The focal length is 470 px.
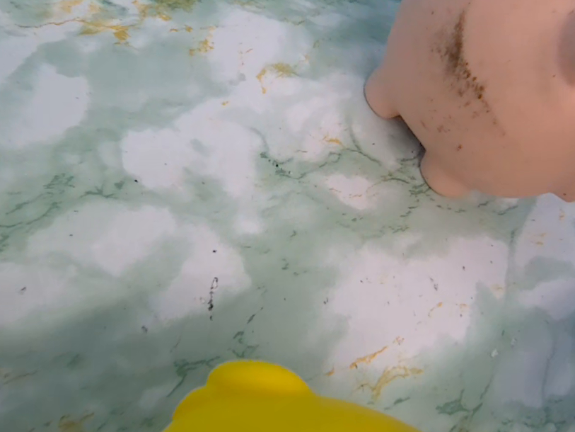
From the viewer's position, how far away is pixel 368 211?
20.9 centimetres

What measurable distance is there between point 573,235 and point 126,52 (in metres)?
0.236

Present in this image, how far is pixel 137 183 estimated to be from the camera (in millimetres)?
177

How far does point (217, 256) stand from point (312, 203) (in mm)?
47

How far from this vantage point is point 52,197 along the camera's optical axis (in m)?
0.164

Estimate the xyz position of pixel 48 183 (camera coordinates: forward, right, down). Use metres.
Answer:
(0.166, -0.082, -0.011)

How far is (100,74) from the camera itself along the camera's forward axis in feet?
0.618

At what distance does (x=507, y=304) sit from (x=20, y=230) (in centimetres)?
20.0

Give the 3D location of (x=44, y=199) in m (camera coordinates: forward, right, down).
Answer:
(0.163, -0.082, -0.006)

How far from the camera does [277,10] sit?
23.5cm

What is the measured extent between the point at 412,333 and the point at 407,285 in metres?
0.019

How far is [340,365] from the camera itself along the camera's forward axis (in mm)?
178

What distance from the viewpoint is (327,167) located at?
0.687 feet

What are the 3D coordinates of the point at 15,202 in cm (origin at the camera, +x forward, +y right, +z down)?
(16.0, -9.0, -0.4)

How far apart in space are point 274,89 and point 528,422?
0.172 meters

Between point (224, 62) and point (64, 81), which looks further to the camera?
point (224, 62)

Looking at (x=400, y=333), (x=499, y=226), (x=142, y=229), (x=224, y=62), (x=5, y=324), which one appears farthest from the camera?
(x=499, y=226)

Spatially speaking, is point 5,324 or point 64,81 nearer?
point 5,324

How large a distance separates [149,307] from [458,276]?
0.133m

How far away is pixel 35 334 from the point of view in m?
0.147

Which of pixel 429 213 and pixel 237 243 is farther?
pixel 429 213

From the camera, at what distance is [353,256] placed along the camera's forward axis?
0.197 m

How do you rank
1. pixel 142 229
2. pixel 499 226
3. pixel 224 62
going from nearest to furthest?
pixel 142 229 → pixel 224 62 → pixel 499 226
